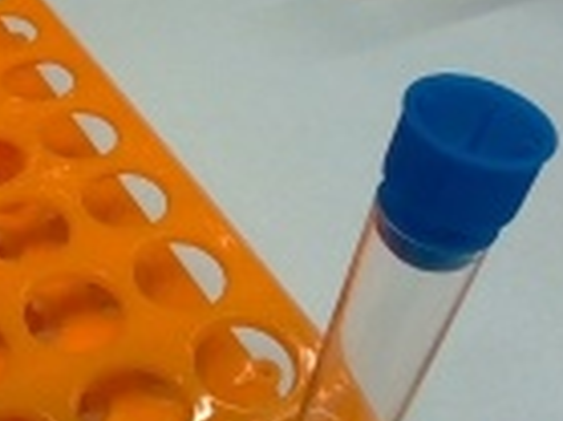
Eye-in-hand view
does the spot at 249,277 sit further than 20in away from the lens
[a] Yes
[b] No
Answer: b
So how far away from us is the spot at 91,91 in this picture?
[a] 8in
[b] 6in
Answer: a
Kindly provide the distance between the spot at 257,224 and the spot at 91,91.
[a] 2in
[b] 3in
[c] 5in
Answer: b
Is the spot at 151,394 at a shallower depth than the spot at 488,378?
[a] No
[b] Yes
Answer: b
Which of the spot at 273,293 or the spot at 313,244 is the shorter distance from the camera?
[a] the spot at 313,244
[b] the spot at 273,293
Answer: b
I need the actual distance from the spot at 488,378 to the spot at 151,394, not the on-screen one.
[a] 10in
[b] 3in
[c] 4in
[d] 6in
Answer: c
